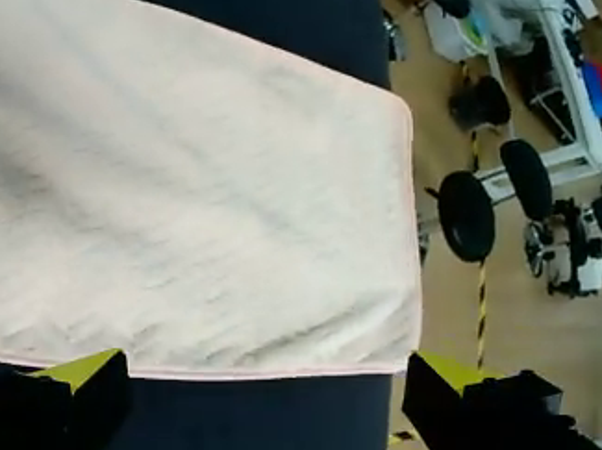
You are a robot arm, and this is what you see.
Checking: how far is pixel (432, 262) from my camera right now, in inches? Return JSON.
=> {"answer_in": 61.5}
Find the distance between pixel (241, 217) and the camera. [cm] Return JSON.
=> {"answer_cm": 32.5}
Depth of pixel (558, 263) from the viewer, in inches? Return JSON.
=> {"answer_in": 84.8}
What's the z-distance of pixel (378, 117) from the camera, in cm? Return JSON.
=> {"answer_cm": 43.3}
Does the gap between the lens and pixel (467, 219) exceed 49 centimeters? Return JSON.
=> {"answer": true}
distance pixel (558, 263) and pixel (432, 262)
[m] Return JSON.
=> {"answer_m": 1.296}
